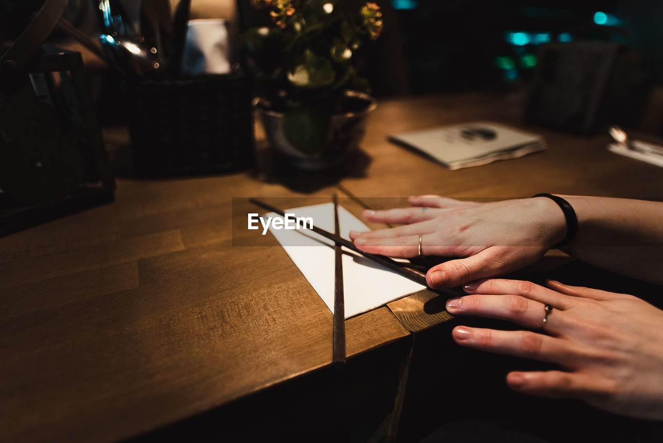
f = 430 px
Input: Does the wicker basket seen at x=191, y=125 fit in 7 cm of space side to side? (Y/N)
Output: N
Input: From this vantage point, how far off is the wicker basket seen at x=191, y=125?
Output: 54.6 cm
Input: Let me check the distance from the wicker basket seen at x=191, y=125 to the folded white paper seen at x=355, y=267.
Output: 29.8 cm
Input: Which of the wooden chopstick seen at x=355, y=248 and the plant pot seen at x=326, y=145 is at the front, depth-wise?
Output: the wooden chopstick
